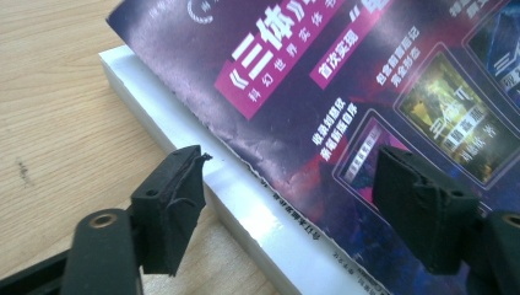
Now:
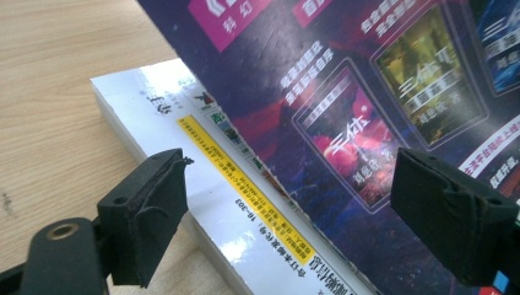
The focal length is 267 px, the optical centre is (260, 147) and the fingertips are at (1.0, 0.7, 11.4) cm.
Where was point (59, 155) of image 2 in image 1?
[71, 125]
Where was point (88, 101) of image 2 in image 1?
[96, 72]
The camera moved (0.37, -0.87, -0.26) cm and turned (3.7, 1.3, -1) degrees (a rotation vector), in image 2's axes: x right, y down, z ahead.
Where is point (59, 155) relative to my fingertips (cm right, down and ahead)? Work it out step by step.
In image 1: (71, 125)
Lens distortion: small
Without the rotation = (71, 125) rotated by (-3.7, -1.3, 1) degrees = (63, 139)
Disparity in y = 139 − 155 = -16 px
Pixels from centre = 139 − 147 = -8 px
Depth = (focal length × move down − pixels from centre × move ahead) / disparity = (267 × (-0.87) − (-8) × (-0.26)) / (-16) = (-232.29 − 2.08) / (-16) = -234.37 / (-16) = 14.6 cm
Right of the camera = (x − centre x) × depth / focal length = (59 − 260) × 14.6 / 267 = -11.0 cm
Down from the camera = (y − centre y) × depth / focal length = (155 − 147) × 14.6 / 267 = 0.4 cm
From the fingertips = (right, down, depth) − fingertips = (-11.0, 0.4, 14.6) − (1.0, 0.7, 11.4) = (-12.0, -0.3, 3.2) cm
Between the fingers? no
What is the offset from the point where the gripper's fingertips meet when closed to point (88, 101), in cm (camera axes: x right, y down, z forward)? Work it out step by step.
In image 1: (96, 72)
Lens distortion: small
Without the rotation = (96, 72) rotated by (-3.7, -1.3, 1) degrees = (91, 86)
Disparity in y = 86 − 101 = -15 px
Pixels from centre = 86 − 147 = -61 px
Depth = (focal length × move down − pixels from centre × move ahead) / disparity = (267 × (-0.87) − (-61) × (-0.26)) / (-15) = (-232.29 − 15.86) / (-15) = -248.15 / (-15) = 16.5 cm
Right of the camera = (x − centre x) × depth / focal length = (88 − 260) × 16.5 / 267 = -10.6 cm
Down from the camera = (y − centre y) × depth / focal length = (101 − 147) × 16.5 / 267 = -2.8 cm
From the fingertips = (right, down, depth) − fingertips = (-10.6, -2.8, 16.5) − (1.0, 0.7, 11.4) = (-11.6, -3.5, 5.1) cm
Between the fingers? no
